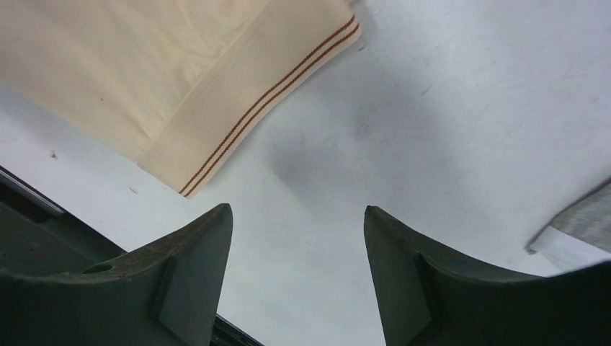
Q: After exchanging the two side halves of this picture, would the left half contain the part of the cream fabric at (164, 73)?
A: No.
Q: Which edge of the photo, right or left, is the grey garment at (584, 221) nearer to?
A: Right.
